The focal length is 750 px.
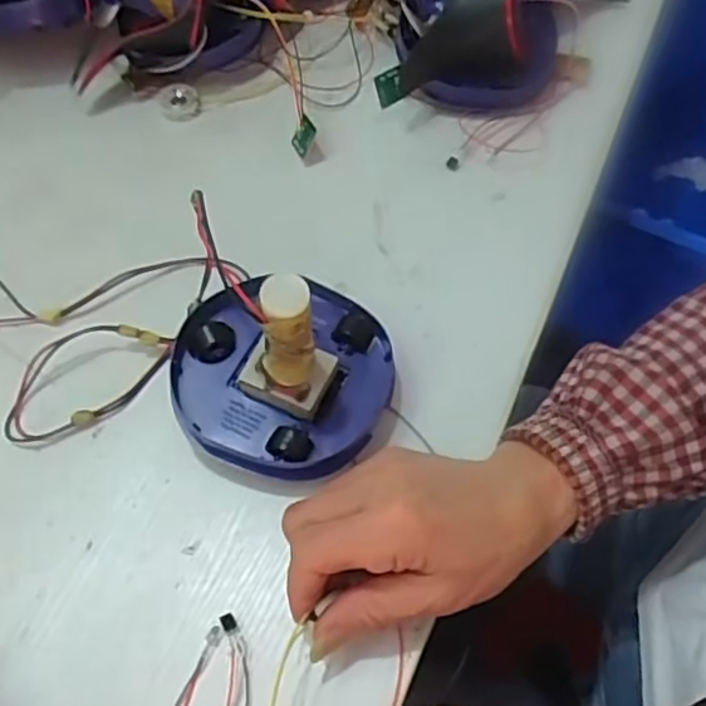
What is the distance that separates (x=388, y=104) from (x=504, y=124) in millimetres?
79

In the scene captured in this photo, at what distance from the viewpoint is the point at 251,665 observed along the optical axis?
0.337m

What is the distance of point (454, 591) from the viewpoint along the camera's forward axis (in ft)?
1.007

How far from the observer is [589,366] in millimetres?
362

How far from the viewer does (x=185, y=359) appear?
390 mm

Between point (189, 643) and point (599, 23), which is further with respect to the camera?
point (599, 23)

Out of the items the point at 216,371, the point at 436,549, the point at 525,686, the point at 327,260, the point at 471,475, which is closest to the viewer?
the point at 436,549

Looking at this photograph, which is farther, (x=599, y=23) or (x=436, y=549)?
(x=599, y=23)

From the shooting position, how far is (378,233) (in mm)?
453

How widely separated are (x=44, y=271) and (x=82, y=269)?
0.066 feet

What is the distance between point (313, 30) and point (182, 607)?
386 mm

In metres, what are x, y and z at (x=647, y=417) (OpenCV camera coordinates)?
(0.137, 0.030, 0.337)

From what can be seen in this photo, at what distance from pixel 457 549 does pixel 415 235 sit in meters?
0.212

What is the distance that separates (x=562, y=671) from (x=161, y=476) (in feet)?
1.031

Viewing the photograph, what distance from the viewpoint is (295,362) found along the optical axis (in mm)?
351

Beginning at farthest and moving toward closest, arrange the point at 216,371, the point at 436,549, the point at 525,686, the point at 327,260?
the point at 525,686
the point at 327,260
the point at 216,371
the point at 436,549

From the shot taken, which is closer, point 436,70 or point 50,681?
point 50,681

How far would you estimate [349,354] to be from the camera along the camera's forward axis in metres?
0.394

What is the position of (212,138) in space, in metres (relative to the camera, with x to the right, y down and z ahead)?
(-0.090, -0.140, 0.495)

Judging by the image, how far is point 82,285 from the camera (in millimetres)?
436

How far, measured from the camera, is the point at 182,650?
1.123ft

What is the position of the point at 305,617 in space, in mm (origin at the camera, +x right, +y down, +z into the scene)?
(-19, 113, 321)

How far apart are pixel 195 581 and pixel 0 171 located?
0.285 metres
